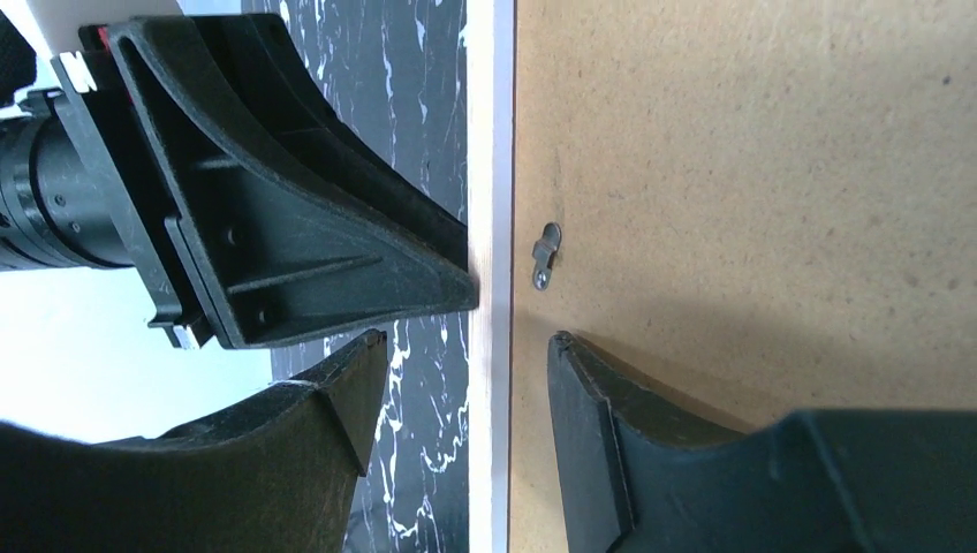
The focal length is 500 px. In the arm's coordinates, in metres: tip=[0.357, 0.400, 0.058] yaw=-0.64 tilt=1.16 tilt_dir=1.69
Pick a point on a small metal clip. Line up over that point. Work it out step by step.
Small metal clip: at (547, 244)
Where the gripper would land: (536, 328)
Error right in the image ≈ 0.008 m
Error up in the image ≈ 0.028 m
Image right, in the arm's axes = (cos(yaw), sin(yaw)) = (cos(-0.64), sin(-0.64)) = (0.802, -0.597)
Image up, in the arm's axes = (-sin(yaw), cos(yaw)) = (0.597, 0.802)
Move = error right * image right + error up * image up = 0.008 * (0.802, -0.597) + 0.028 * (0.597, 0.802) = (0.023, 0.018) m
New position = tip + move = (0.357, 0.400) + (0.023, 0.018) = (0.380, 0.418) m
Length of the move = sqrt(0.023^2 + 0.018^2) = 0.029 m
Lined up before the move (within 0.02 m)? 0.029 >= 0.02, so no
